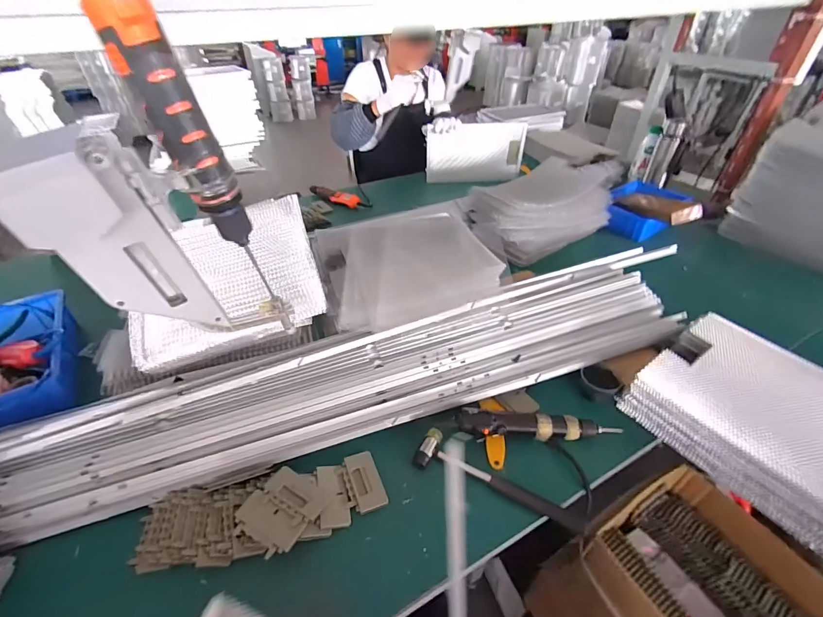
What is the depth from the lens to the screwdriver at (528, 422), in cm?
59.9
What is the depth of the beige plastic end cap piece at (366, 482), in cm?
56.4
